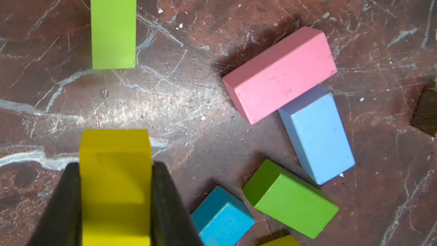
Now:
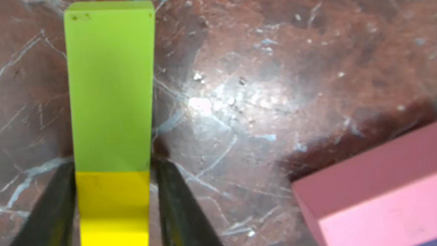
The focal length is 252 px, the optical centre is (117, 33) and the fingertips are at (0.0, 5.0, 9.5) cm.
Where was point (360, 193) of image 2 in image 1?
[255, 70]
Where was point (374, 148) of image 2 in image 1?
[265, 50]
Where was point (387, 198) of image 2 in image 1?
[268, 70]
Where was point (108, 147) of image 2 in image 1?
[112, 54]
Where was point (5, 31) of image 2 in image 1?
out of view
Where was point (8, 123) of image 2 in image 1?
[48, 48]
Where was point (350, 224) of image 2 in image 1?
[251, 89]
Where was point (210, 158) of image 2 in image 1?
[172, 64]
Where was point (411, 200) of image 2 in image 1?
[281, 70]
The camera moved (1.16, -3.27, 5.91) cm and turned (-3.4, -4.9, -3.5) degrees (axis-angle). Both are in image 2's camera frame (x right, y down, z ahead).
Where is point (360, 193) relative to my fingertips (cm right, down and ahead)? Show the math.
Match in image 1: (255, 70)
Lens distortion: small
Without the rotation = (255, 70) rotated by (3.4, 4.9, 3.5) degrees = (281, 66)
Disparity in y = 66 - 193 = -127 px
Pixels from centre = 66 - 33 = 33 px
Depth = (focal length × move down - pixels from centre × move ahead) / disparity = (252 × (-3.27) - 33 × 5.91) / (-127) = (-824.04 - 195.03) / (-127) = -1019.07 / (-127) = 8.0 cm
Right of the camera ≈ 7.8 cm
Down from the camera ≈ 4.8 cm
Offset = (right, down, depth) - fingertips = (7.8, 4.8, 8.0) - (0.0, 5.0, 9.5) = (7.8, -0.2, -1.5) cm
Between the fingers? no
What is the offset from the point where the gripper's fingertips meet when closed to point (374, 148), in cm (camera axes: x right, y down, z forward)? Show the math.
Match in image 1: (265, 50)
Lens distortion: small
Without the rotation = (265, 50) rotated by (3.4, 4.9, 3.5) degrees = (294, 46)
Disparity in y = 46 - 148 = -102 px
Pixels from centre = 46 - 33 = 13 px
Depth = (focal length × move down - pixels from centre × move ahead) / disparity = (252 × (-3.27) - 13 × 5.91) / (-102) = (-824.04 - 76.83) / (-102) = -900.87 / (-102) = 8.8 cm
Right of the camera ≈ 9.0 cm
Down from the camera ≈ 3.8 cm
Offset = (right, down, depth) - fingertips = (9.0, 3.8, 8.8) - (0.0, 5.0, 9.5) = (9.0, -1.2, -0.7) cm
Between the fingers? no
